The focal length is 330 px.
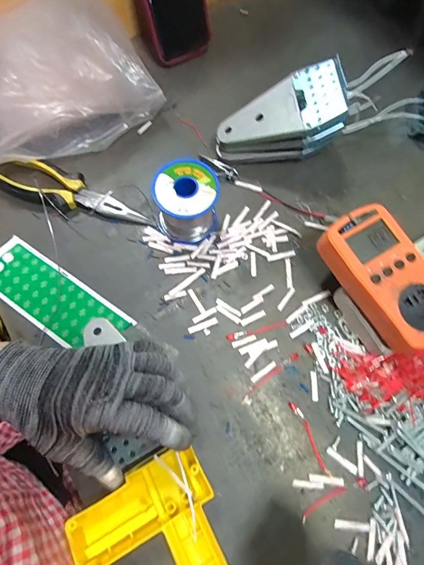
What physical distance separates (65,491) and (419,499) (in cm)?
34.1

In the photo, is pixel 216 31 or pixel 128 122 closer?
pixel 128 122

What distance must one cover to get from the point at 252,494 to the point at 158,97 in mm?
433

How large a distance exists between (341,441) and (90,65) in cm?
46.9

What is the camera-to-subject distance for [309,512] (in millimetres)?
292

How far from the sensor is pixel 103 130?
0.395 m

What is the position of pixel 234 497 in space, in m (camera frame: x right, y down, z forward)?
(0.021, 0.194, 0.299)

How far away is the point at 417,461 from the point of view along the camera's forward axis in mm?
305

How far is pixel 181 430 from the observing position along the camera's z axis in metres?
0.257

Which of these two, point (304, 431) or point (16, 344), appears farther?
point (304, 431)

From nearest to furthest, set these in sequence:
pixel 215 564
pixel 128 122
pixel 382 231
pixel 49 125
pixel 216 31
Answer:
pixel 215 564
pixel 382 231
pixel 49 125
pixel 128 122
pixel 216 31

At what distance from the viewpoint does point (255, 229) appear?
1.245 ft

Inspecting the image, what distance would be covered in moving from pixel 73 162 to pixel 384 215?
1.127 ft

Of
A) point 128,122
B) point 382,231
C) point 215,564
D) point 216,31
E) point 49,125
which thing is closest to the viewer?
point 215,564

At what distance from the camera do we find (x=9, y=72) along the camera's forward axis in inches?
13.40

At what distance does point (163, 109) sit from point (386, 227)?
0.311 metres

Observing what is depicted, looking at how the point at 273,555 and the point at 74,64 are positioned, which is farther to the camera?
the point at 74,64

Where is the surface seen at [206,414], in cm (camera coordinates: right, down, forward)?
(-0.5, 12.6, 31.6)

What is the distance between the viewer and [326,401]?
1.053 ft

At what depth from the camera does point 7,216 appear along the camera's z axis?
1.223 ft

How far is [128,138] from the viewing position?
0.411m

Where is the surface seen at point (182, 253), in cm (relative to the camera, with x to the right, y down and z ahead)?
(-3.2, -3.2, 36.9)

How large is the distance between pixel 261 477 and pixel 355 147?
39.4 cm
